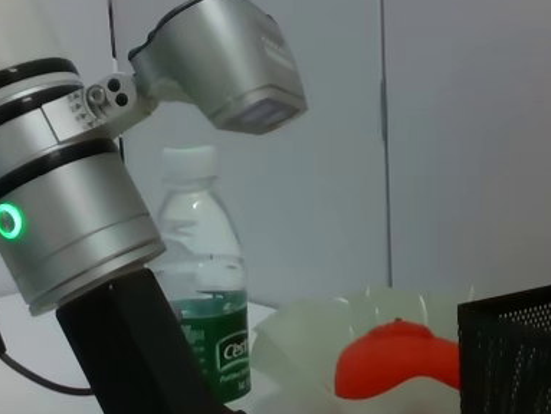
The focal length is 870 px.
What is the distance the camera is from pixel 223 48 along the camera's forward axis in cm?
31.6

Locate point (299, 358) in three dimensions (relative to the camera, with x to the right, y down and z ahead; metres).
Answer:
(0.016, 0.101, 0.580)

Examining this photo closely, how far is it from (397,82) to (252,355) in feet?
0.853

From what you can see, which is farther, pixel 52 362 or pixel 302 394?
pixel 52 362

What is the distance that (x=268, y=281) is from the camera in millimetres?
842

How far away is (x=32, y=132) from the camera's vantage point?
0.320 meters

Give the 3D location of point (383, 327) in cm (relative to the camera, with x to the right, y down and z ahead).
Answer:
(6.8, 7.6, 54.8)

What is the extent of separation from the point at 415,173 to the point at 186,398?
0.400 meters

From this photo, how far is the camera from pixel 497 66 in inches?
23.94

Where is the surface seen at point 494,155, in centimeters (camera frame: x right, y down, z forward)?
(15.6, -3.6, 62.1)

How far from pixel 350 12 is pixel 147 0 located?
297 millimetres

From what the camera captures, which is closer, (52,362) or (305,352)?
(305,352)

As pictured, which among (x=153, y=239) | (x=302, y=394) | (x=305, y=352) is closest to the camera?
(x=153, y=239)

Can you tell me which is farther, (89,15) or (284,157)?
(89,15)

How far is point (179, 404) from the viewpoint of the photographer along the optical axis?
316 mm

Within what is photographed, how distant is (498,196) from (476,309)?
0.244 m

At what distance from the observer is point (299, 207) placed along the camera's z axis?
0.792m

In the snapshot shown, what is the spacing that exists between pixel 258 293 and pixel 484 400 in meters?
0.484

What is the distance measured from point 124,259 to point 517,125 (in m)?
0.367

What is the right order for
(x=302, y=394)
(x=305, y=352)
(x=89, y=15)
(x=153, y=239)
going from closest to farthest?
(x=153, y=239) → (x=302, y=394) → (x=305, y=352) → (x=89, y=15)

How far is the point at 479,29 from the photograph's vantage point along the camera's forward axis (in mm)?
615

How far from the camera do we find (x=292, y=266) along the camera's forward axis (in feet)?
2.662

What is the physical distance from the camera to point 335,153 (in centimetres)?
74.5
